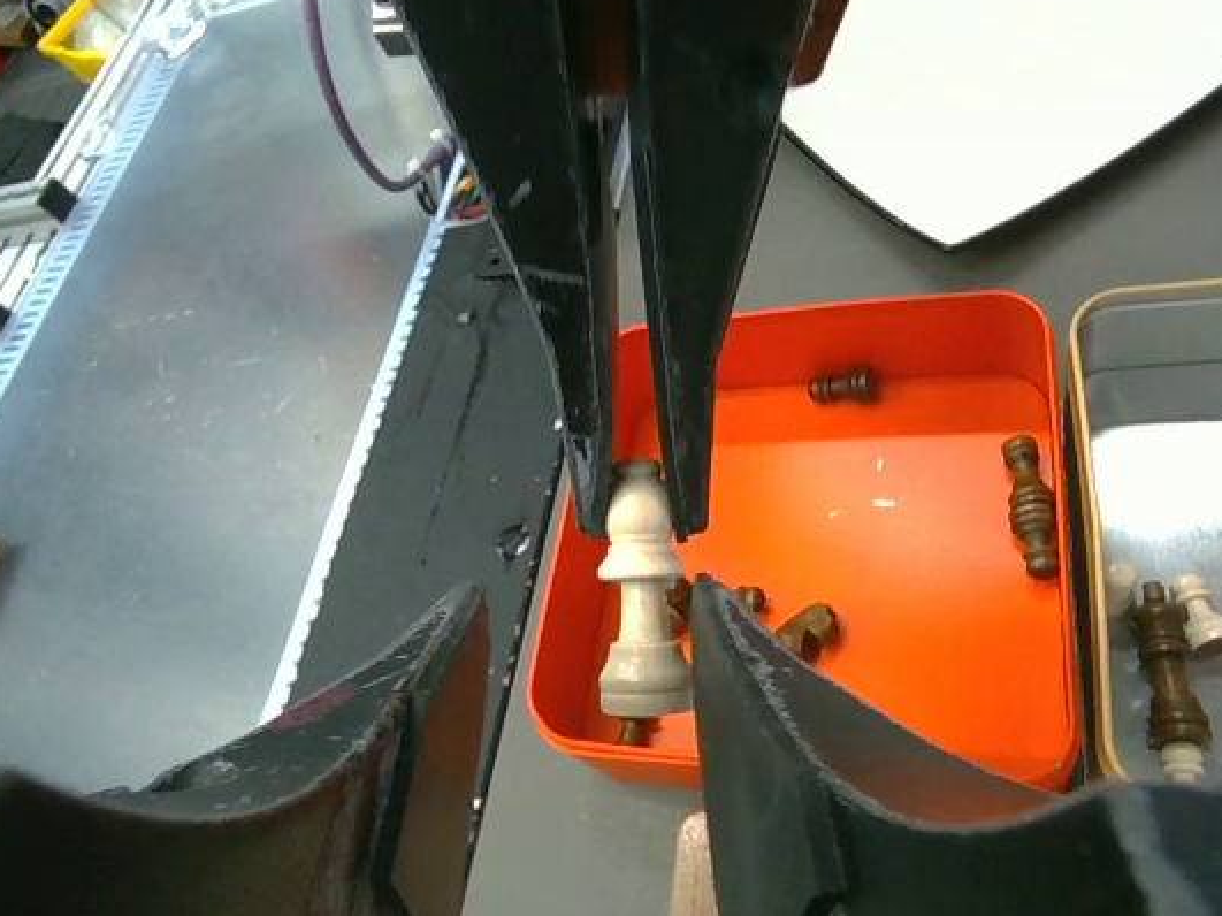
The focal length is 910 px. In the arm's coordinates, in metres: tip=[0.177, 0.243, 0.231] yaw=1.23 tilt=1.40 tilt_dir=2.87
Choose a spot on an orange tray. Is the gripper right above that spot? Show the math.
Orange tray: pixel (866, 512)
Spot straight below the gripper: (793, 822)
Gap right in the picture: about 0.042 m
Gap up in the picture: about 0.121 m
Picture right, in the arm's axes = (cos(yaw), sin(yaw)) = (cos(1.23), sin(1.23)) = (0.334, 0.942)
Picture up, in the arm's axes = (-sin(yaw), cos(yaw)) = (-0.942, 0.334)
Move = gap right * picture right + gap up * picture up = 0.042 * (0.334, 0.942) + 0.121 * (-0.942, 0.334) = (-0.100, 0.080) m
New position = tip + move = (0.177, 0.243) + (-0.100, 0.080) = (0.077, 0.323) m
Length of the move = sqrt((-0.100)^2 + 0.080^2) = 0.128 m
Lined up (within 0.02 m)? 0.128 >= 0.02, so no
